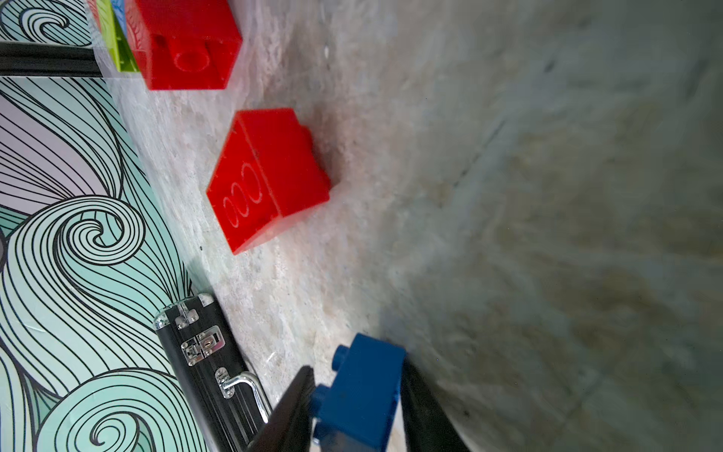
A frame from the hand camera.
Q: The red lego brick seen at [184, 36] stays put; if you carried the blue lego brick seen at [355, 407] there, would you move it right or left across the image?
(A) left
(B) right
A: (A) left
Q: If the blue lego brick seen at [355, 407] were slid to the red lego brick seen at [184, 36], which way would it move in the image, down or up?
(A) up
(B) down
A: (A) up
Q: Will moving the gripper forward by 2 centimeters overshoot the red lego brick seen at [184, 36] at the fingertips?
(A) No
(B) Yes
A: (A) No
